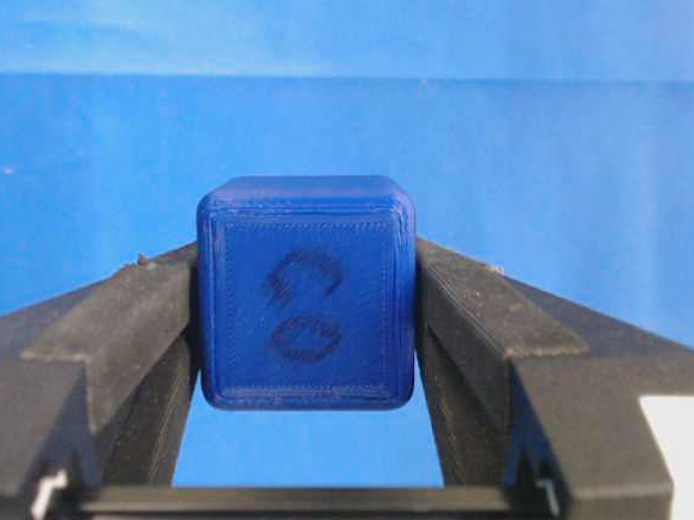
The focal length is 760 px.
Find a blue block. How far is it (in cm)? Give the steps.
Position in the image: (306, 292)
Opposite edges: (199, 293), (413, 293)
Apparent size = 413 - 199 = 214 px
Real size ~ 3.7 cm
Distance from the camera = focal length * real size / apparent size = 760 * 3.7 / 214 = 13.1 cm
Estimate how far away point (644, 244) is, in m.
0.31
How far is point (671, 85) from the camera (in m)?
0.30
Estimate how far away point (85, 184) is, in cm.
30.8
